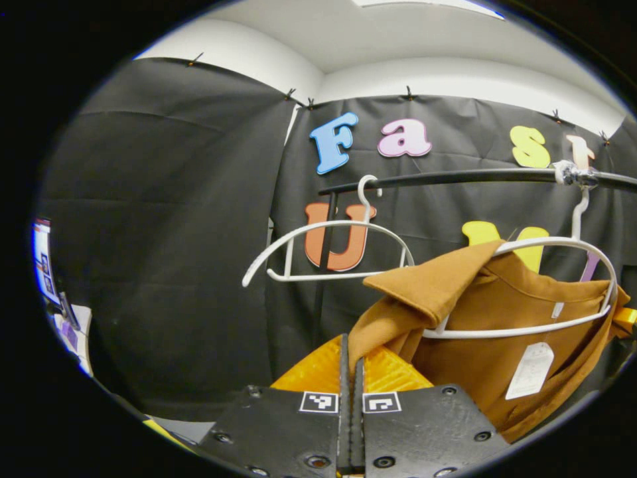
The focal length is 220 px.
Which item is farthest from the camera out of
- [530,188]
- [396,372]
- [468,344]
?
[530,188]

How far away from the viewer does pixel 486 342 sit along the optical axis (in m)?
0.117

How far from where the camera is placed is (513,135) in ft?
1.504

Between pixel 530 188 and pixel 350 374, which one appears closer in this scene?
pixel 350 374

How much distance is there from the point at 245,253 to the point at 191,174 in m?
0.423

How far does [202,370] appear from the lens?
0.667 metres

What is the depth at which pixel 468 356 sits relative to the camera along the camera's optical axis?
12.1 centimetres

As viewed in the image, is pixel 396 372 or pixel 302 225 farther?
pixel 302 225

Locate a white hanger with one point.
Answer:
(575,241)

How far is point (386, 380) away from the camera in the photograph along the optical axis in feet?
0.249

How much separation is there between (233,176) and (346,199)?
0.478m

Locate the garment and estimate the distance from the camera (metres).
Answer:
(501, 318), 0.118 metres

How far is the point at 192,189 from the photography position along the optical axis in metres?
0.674

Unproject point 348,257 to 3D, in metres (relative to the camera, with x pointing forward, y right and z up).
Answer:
(0.796, 0.114, -0.082)

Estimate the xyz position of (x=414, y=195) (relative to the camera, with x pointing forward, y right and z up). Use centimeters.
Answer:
(68.6, 33.7, 18.0)

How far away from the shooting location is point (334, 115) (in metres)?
0.886

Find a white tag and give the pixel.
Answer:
(530, 370)

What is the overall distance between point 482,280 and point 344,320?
0.735m

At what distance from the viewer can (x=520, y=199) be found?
472 mm

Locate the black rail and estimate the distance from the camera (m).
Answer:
(461, 176), 0.190 m

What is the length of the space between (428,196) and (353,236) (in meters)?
0.328
